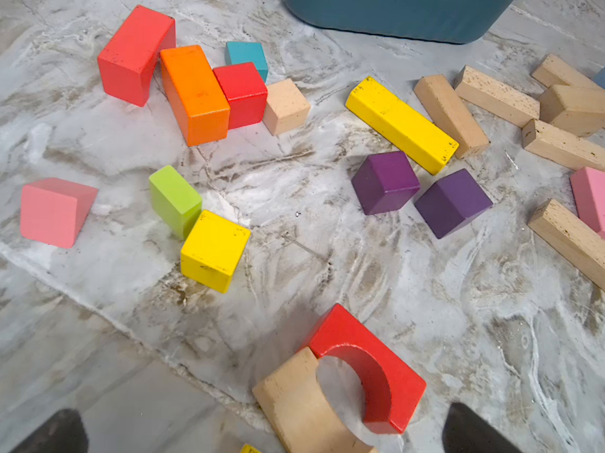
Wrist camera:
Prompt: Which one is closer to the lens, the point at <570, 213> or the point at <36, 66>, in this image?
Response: the point at <36, 66>

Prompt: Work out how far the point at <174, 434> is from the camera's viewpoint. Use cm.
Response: around 16.8 centimetres

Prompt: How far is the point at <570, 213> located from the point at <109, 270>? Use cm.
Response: around 32.7 centimetres

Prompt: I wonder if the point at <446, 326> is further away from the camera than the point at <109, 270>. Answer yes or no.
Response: yes

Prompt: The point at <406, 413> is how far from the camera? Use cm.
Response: around 17.9 centimetres

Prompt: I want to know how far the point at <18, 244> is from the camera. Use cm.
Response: around 18.1 centimetres

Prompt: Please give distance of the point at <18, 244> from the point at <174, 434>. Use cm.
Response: around 12.7 centimetres

